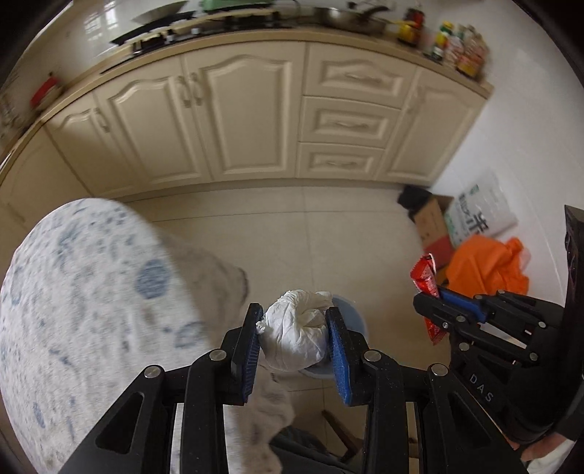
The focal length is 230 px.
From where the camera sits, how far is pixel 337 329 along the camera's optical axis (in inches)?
3.59

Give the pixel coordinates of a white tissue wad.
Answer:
(295, 335)

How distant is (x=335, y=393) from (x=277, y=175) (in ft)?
3.254

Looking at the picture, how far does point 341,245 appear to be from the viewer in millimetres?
1010

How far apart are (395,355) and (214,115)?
3.927ft

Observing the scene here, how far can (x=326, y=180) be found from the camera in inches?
44.51

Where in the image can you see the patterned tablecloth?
(84, 292)

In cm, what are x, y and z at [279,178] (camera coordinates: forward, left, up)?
(106.5, 6.4, 37.7)

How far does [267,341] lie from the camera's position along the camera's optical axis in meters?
0.097

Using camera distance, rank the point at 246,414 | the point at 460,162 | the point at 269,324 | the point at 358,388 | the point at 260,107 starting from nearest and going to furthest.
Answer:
the point at 358,388
the point at 269,324
the point at 246,414
the point at 260,107
the point at 460,162

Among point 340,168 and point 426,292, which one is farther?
point 340,168

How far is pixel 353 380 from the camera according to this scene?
0.066m

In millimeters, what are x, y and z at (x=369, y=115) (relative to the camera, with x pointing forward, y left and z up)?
(744, -311, 564)

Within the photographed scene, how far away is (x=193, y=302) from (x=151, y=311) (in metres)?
0.044

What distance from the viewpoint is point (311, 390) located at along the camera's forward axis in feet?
2.406

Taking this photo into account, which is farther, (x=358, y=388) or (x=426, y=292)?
(x=426, y=292)

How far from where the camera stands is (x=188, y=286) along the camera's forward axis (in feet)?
0.599

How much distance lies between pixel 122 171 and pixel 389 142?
1300 mm

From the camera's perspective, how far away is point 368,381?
0.066m
